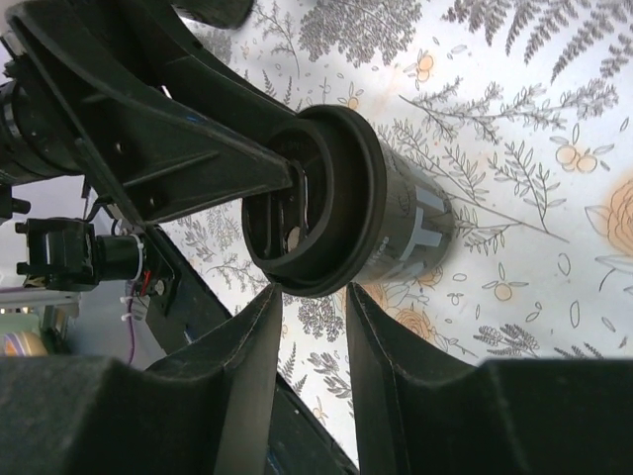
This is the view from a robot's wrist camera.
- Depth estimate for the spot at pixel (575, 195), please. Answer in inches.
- Approx. 7.5 in
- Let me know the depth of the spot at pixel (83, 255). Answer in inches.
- Approx. 18.0 in
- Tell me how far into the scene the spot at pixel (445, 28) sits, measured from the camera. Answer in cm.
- Approx. 24.0 cm
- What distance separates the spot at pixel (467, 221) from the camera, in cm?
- Approx. 22.9 cm
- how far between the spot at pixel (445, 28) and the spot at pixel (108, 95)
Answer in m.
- Approx. 0.199 m
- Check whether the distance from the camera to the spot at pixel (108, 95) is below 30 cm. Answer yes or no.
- Yes
